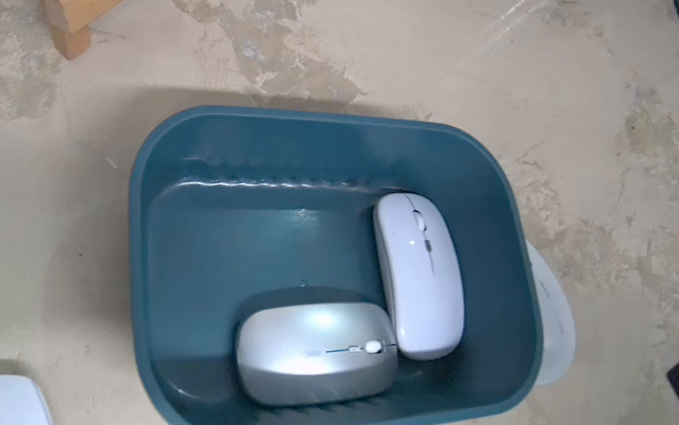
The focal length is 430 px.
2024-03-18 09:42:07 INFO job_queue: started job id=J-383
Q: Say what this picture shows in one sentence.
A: A silver computer mouse and a white computer mouse lie inside a dark teal bin on a worn, beige surface.
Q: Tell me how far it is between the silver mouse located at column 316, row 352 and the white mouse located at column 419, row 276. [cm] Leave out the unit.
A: 9.3
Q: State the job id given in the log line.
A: The job id is J-383.
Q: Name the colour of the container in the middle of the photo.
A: The container is dark teal.
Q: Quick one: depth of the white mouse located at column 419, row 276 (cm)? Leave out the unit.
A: 31.5
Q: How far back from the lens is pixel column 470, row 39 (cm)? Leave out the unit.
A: 45.6
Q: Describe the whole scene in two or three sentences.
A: A dark teal bin with rounded corners sits on a patchy beige surface, holding a silver computer mouse and a white one. A white object is partly hidden behind the right side of the bin, and another white object shows at the bottom left. A piece of light wood is visible at the top left.
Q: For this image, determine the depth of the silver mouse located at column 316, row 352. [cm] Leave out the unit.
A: 25.8
